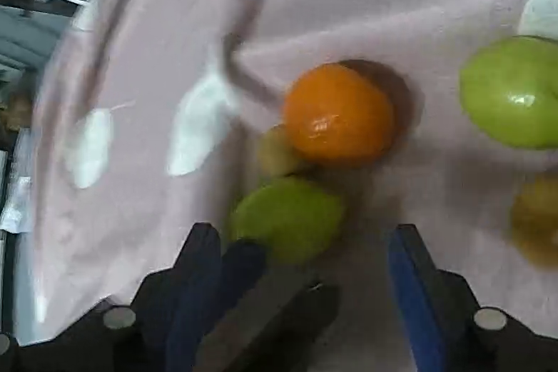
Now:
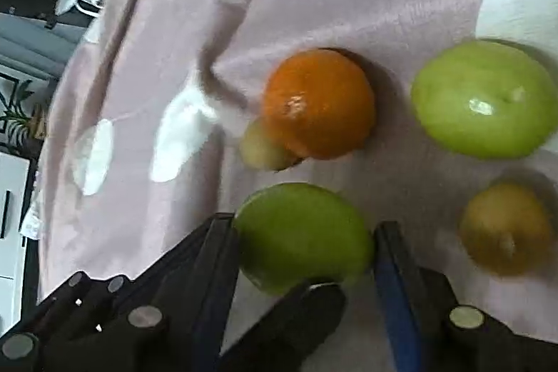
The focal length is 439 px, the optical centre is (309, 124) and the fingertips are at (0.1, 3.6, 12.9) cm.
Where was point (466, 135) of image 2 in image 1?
[512, 126]
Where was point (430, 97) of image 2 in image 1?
[475, 90]
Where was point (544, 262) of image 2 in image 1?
out of view
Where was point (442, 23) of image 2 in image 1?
[485, 18]
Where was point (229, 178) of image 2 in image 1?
[255, 171]
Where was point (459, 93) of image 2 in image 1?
[508, 86]
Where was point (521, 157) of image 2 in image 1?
out of view
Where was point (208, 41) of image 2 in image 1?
[228, 28]
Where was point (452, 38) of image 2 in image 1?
[495, 33]
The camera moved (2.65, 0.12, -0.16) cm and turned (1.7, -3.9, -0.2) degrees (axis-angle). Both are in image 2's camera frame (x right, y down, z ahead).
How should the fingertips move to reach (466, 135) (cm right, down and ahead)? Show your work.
In image 1: (512, 126)
Lens distortion: too large to triangulate
Depth ≈ 12.0 cm
Right of the camera ≈ 4.5 cm
Down from the camera ≈ 0.3 cm
Offset = (right, down, depth) - fingertips = (4.5, 0.3, 12.0) - (0.1, 3.6, 12.9) = (4.4, -3.3, -0.9) cm
Would the fingertips close on that exact spot? no
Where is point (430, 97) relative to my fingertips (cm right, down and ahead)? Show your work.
In image 1: (475, 90)
Lens distortion: too large to triangulate
Depth ≈ 12.7 cm
Right of the camera = (x - centre x) * depth / focal length = (430 - 309) * 12.7 / 439 = 3.5 cm
Down from the camera = (y - centre y) * depth / focal length = (97 - 124) * 12.7 / 439 = -0.8 cm
Offset = (right, down, depth) - fingertips = (3.5, -0.8, 12.7) - (0.1, 3.6, 12.9) = (3.4, -4.4, -0.2) cm
Would the fingertips close on that exact spot? no
